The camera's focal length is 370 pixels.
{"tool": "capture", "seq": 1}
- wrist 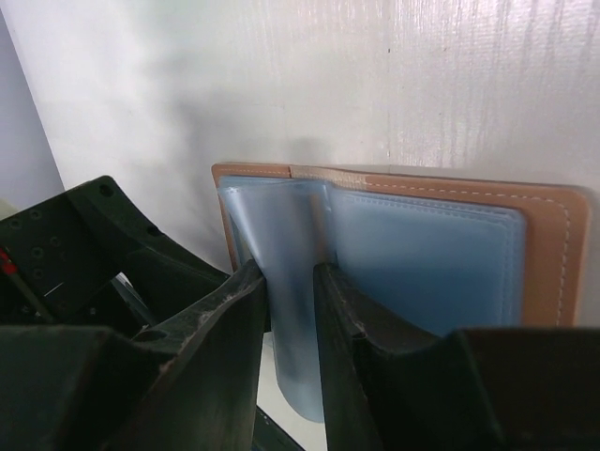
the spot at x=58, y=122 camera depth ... 43cm
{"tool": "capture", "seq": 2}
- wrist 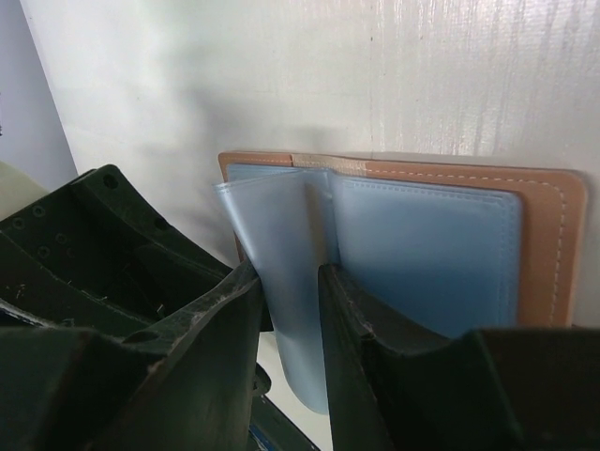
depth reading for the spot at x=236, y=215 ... 13cm
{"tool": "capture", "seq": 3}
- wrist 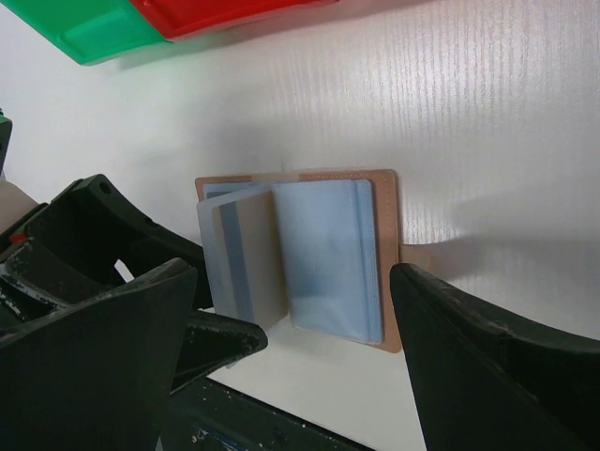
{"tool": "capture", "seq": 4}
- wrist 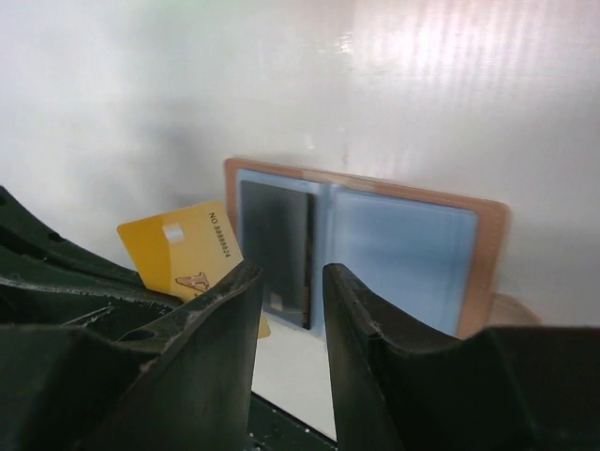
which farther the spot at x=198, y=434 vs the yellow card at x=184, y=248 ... the yellow card at x=184, y=248
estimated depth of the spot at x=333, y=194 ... 19cm
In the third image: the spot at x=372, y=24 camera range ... 18cm
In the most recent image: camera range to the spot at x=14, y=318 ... 18cm
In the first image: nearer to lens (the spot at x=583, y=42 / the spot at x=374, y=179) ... the spot at x=583, y=42
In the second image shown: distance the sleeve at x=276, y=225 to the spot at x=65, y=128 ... 53cm
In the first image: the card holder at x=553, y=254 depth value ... 9cm
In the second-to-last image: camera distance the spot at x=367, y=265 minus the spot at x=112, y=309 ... 11cm
